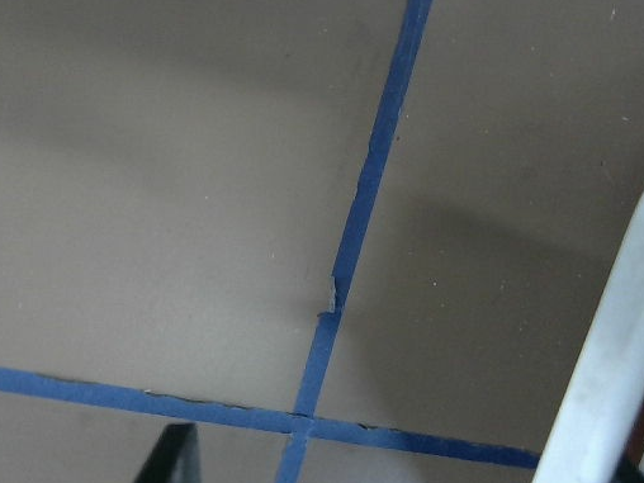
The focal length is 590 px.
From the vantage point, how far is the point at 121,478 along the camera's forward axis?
26.0 cm

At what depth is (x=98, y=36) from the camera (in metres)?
0.22

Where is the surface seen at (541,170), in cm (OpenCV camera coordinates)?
(10.2, -3.3, 26.8)

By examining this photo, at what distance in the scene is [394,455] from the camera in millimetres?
287

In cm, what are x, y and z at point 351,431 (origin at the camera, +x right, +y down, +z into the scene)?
(1.4, 8.9, 27.9)

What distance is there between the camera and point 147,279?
0.797 feet

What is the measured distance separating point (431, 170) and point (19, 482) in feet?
0.72

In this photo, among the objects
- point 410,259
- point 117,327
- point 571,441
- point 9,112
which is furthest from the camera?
point 410,259

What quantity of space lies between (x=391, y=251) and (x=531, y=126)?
86mm

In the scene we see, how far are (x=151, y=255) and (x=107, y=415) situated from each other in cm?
7.2

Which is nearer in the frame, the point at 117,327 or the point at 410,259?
the point at 117,327

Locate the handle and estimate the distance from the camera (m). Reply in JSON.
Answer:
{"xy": [631, 330], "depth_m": 0.151}

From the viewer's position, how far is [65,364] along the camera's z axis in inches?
9.61

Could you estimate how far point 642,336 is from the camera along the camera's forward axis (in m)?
0.15

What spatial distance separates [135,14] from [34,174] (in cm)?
7.2

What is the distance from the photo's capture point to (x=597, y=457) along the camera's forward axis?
0.410ft

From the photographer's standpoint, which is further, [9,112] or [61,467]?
[61,467]

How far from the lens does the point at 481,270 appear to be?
274 mm
